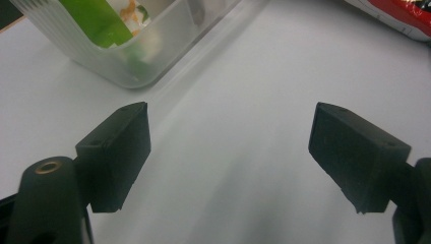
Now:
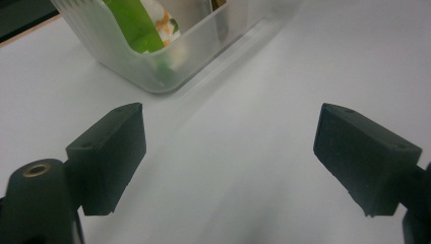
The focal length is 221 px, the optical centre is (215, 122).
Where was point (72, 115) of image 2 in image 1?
[47, 120]
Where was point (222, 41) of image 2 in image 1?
[199, 25]
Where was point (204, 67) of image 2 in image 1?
[184, 56]
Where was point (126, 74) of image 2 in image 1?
[99, 71]
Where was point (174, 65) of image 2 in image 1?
[147, 57]
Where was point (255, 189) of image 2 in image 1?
[241, 184]
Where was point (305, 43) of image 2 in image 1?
[290, 19]
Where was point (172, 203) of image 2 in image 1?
[153, 207]
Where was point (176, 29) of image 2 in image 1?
[146, 17]
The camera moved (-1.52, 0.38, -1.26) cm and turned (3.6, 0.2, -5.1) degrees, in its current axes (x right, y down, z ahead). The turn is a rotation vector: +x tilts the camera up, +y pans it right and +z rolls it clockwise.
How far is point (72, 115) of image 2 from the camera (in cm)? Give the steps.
In image 1: (47, 120)
Lens distortion: small
With the camera's turn undone = (47, 120) rotated by (-3.6, -0.2, 5.1) degrees = (46, 119)
Parallax in x = 46 - 72 = -26 px
Pixels from centre = 46 - 215 = -169 px
Depth = (focal length × move right - pixels from centre × move ahead) / parallax = (221 × (-1.52) - (-169) × (-1.26)) / (-26) = (-335.92 - 212.94) / (-26) = -548.86 / (-26) = 21.1 cm
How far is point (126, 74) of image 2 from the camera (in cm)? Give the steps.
In image 1: (99, 71)
Lens distortion: small
With the camera's turn undone = (99, 71) rotated by (-3.6, -0.2, 5.1) degrees = (104, 75)
Parallax in x = 104 - 126 = -22 px
Pixels from centre = 104 - 215 = -111 px
Depth = (focal length × move right - pixels from centre × move ahead) / parallax = (221 × (-1.52) - (-111) × (-1.26)) / (-22) = (-335.92 - 139.86) / (-22) = -475.78 / (-22) = 21.6 cm
